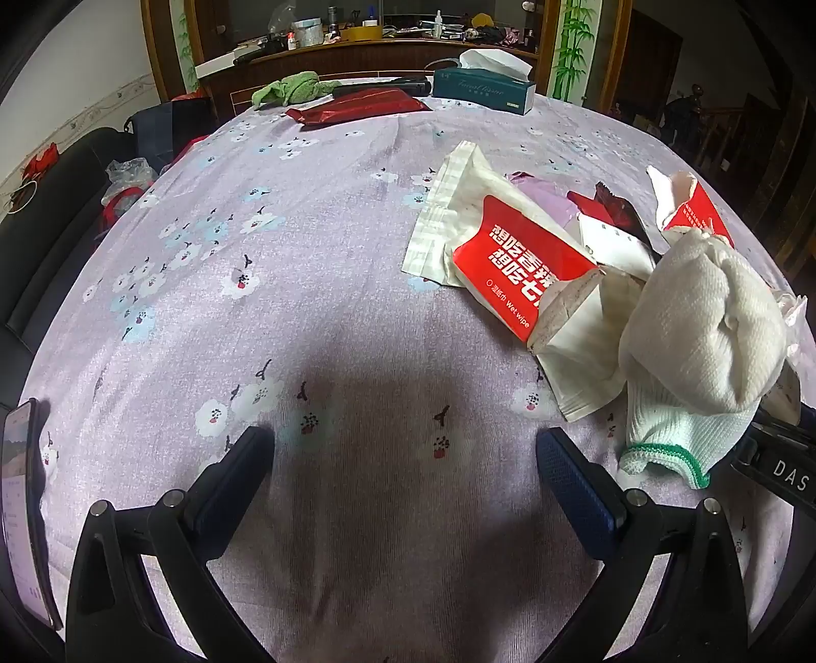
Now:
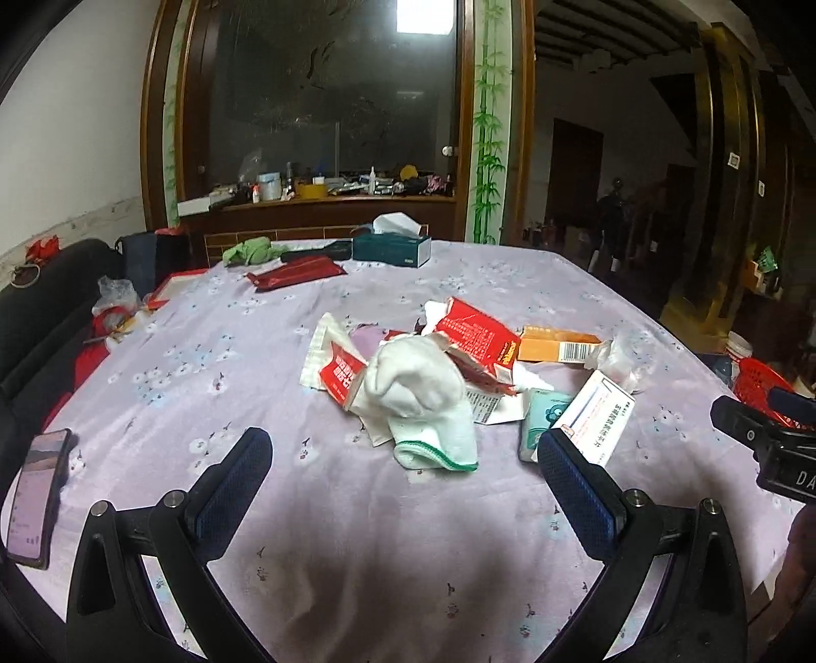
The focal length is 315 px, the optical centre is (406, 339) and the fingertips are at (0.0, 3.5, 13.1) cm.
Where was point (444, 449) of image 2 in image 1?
[699, 457]
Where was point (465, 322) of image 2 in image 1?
[703, 216]
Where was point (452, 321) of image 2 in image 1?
[692, 212]
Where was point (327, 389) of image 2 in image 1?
[468, 290]
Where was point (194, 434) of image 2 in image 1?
[203, 391]
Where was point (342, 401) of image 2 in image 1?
[520, 328]
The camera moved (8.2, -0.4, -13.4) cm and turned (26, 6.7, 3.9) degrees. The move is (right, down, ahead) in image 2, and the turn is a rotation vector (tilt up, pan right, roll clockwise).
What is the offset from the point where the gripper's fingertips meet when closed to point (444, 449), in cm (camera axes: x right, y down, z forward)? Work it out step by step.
Same point in image 1: (699, 457)
Lens distortion: too large to triangulate
Estimated depth ≈ 19.5 cm
Right of the camera ≈ 2.5 cm
Down from the camera ≈ 7.2 cm
Offset = (right, down, depth) − fingertips = (2.5, 7.2, 19.5) − (0.0, 3.5, 13.1) = (2.5, 3.7, 6.4) cm
If I closed now, would that point be between the fingertips? no
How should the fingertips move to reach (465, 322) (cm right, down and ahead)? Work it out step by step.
Same point in image 1: (703, 216)
Lens distortion: too large to triangulate
Estimated depth ≈ 26.5 cm
Right of the camera = (x − centre x) × depth ÷ focal length = (465 − 406) × 26.5 ÷ 315 = 5.0 cm
Down from the camera = (y − centre y) × depth ÷ focal length = (322 − 339) × 26.5 ÷ 315 = -1.4 cm
Offset = (right, down, depth) − fingertips = (5.0, -1.4, 26.5) − (0.0, 3.5, 13.1) = (5.0, -4.9, 13.4) cm
If I closed now, would that point be between the fingertips? no
